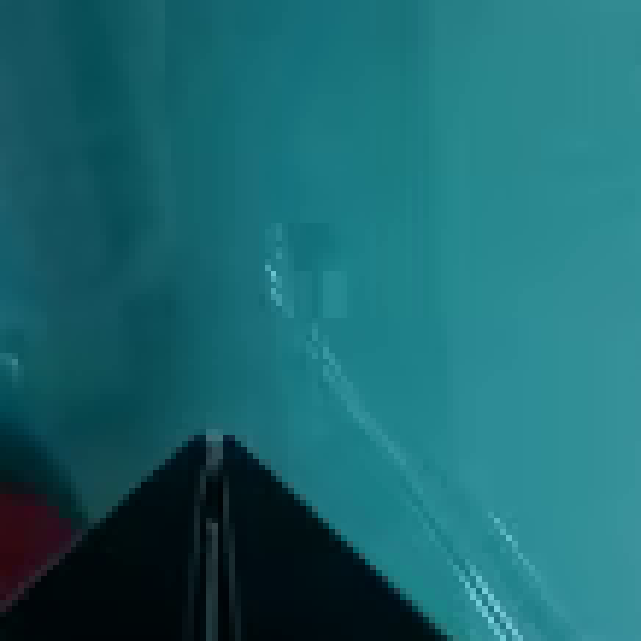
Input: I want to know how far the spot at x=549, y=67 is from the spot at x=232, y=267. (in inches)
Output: 3.5in
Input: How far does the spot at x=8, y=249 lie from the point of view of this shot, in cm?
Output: 31.5cm
